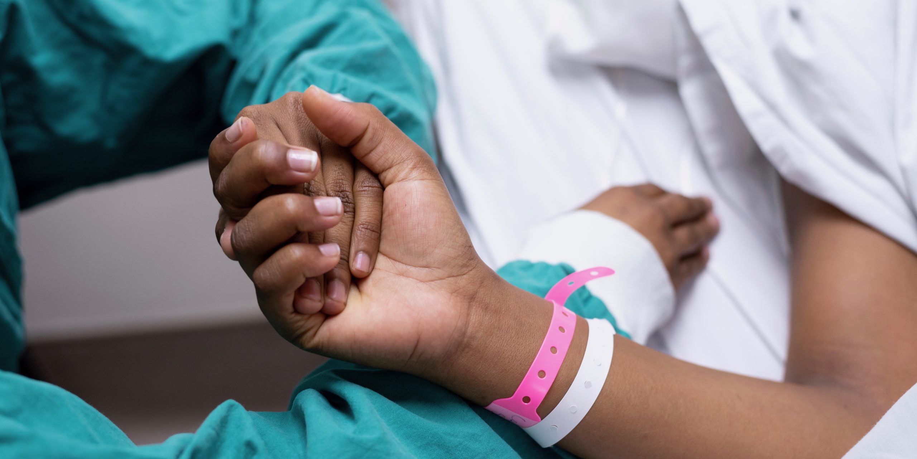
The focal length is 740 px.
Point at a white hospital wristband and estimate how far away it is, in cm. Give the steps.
Pixel: (580, 387)
Edge pixels: (546, 447), (613, 327)
Span in pixels = sqrt((613 - 546)**2 + (447 - 327)**2) = 137 px
True span ~ 5.7 cm
Distance = focal length * true span / span in pixels = 740 * 5.7 / 137 = 30.8 cm
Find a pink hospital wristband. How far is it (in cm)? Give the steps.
Pixel: (547, 353)
Edge pixels: (513, 421), (587, 269)
Span in pixels = sqrt((587 - 513)**2 + (421 - 269)**2) = 169 px
True span ~ 6.9 cm
Distance = focal length * true span / span in pixels = 740 * 6.9 / 169 = 30.2 cm
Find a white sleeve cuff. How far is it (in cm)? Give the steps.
Pixel: (615, 252)
Edge pixels: (549, 221), (670, 315)
Span in pixels = sqrt((670 - 549)**2 + (315 - 221)**2) = 153 px
True span ~ 8.1 cm
Distance = focal length * true span / span in pixels = 740 * 8.1 / 153 = 39.2 cm
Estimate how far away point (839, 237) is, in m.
0.387
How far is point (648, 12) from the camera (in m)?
0.443
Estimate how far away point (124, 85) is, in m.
0.396
